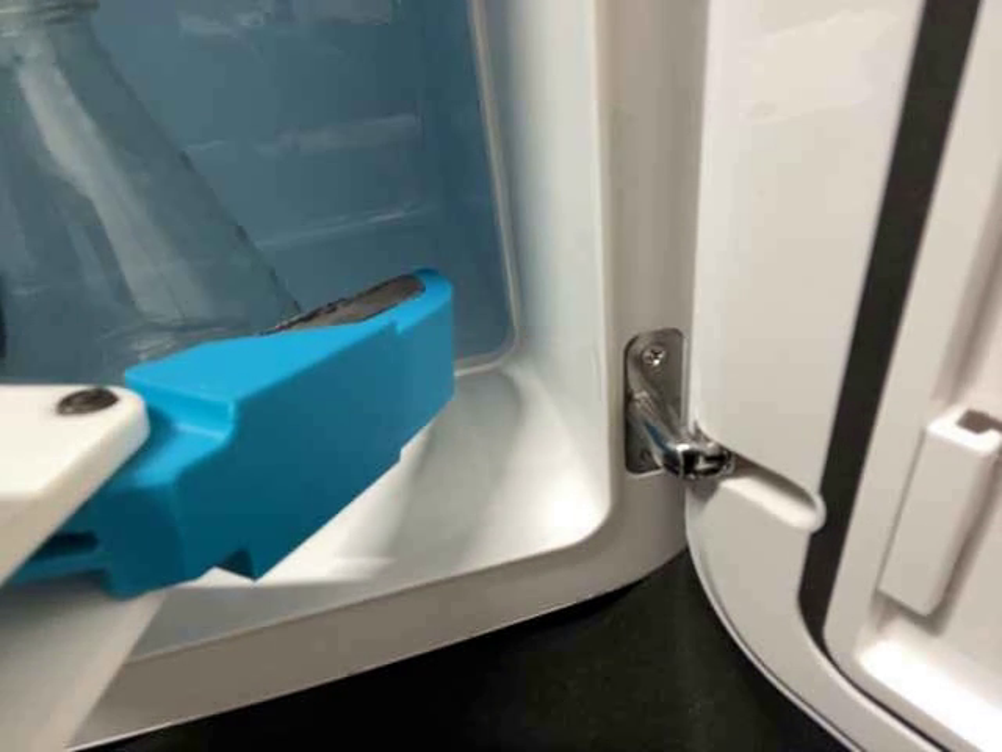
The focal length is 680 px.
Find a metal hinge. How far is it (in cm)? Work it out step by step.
Pixel: (666, 412)
Edges: (681, 331), (681, 477)
Size in the image = 477 - 331 = 146 px
Physical size ≈ 2.7 cm
Distance from the camera = focal length × physical size / size in the image = 680 × 2.7 / 146 = 12.6 cm
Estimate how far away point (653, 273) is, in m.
0.121
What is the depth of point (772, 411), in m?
0.111
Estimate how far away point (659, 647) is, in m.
0.157
